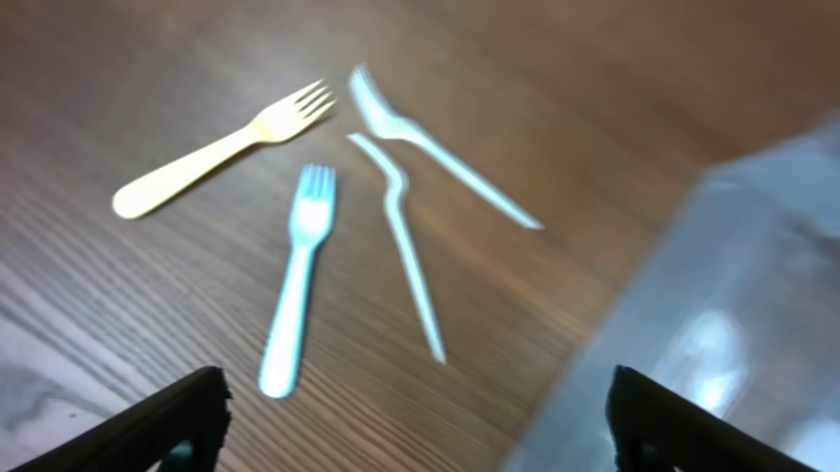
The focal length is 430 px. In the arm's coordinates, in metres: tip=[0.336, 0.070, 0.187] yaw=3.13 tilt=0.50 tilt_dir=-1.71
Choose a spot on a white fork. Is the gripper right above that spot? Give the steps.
White fork: pixel (313, 207)
Spot straight below the gripper: (398, 297)
Gap right in the image ≈ -0.060 m
Gap up in the image ≈ 0.060 m
Image right, in the arm's axes = (cos(yaw), sin(yaw)) = (cos(3.13), sin(3.13)) = (-1.000, 0.012)
Image up, in the arm's axes = (-sin(yaw), cos(yaw)) = (-0.012, -1.000)
Move = gap right · image right + gap up · image up = -0.060 · (-1.000, 0.012) + 0.060 · (-0.012, -1.000) = (0.059, -0.061) m
Goal = tip + move = (0.336, 0.070) + (0.059, -0.061) = (0.395, 0.009) m
Length of the move = √(0.059² + (-0.061)²) = 0.085 m
Lined up (within 0.02 m)? 0.085 ≥ 0.02, so no
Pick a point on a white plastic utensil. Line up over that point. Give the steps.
White plastic utensil: pixel (395, 176)
Spot straight below the gripper: (398, 297)
Gap right in the image ≈ -0.003 m
Gap up in the image ≈ 0.085 m
Image right, in the arm's axes = (cos(yaw), sin(yaw)) = (cos(3.13), sin(3.13)) = (-1.000, 0.012)
Image up, in the arm's axes = (-sin(yaw), cos(yaw)) = (-0.012, -1.000)
Move = gap right · image right + gap up · image up = -0.003 · (-1.000, 0.012) + 0.085 · (-0.012, -1.000) = (0.002, -0.085) m
Goal = tip + move = (0.336, 0.070) + (0.002, -0.085) = (0.338, -0.015) m
Length of the move = √(0.002² + (-0.085)²) = 0.085 m
Already lined up (within 0.02 m)? 0.085 ≥ 0.02, so no
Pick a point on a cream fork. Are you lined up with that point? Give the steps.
Cream fork: pixel (293, 113)
Spot straight below the gripper: (398, 297)
Gap right in the image ≈ -0.074 m
Gap up in the image ≈ 0.126 m
Image right, in the arm's axes = (cos(yaw), sin(yaw)) = (cos(3.13), sin(3.13)) = (-1.000, 0.012)
Image up, in the arm's axes = (-sin(yaw), cos(yaw)) = (-0.012, -1.000)
Move = gap right · image right + gap up · image up = -0.074 · (-1.000, 0.012) + 0.126 · (-0.012, -1.000) = (0.072, -0.127) m
Goal = tip + move = (0.336, 0.070) + (0.072, -0.127) = (0.408, -0.057) m
Length of the move = √(0.072² + (-0.127)²) = 0.146 m
Lined up (within 0.02 m)? 0.146 ≥ 0.02, so no
